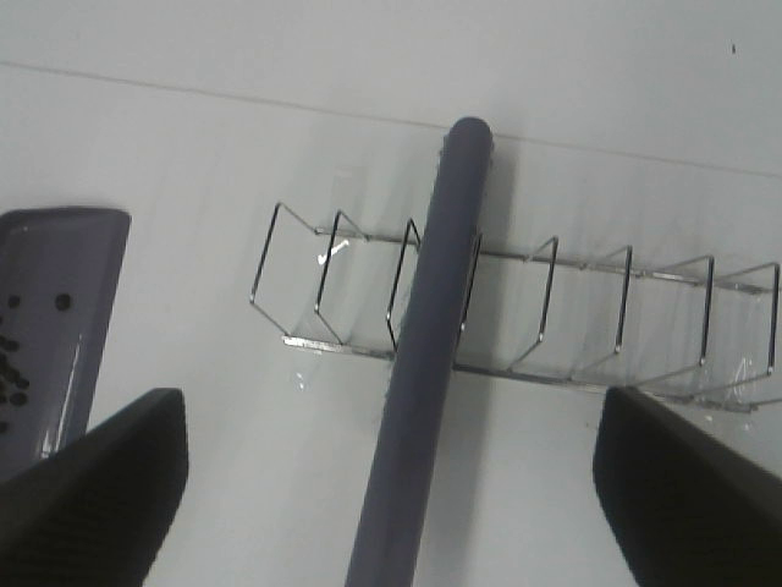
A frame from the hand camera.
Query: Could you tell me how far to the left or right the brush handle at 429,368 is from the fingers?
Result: 24 millimetres to the right.
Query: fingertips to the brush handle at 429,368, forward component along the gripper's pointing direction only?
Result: 177 millimetres.
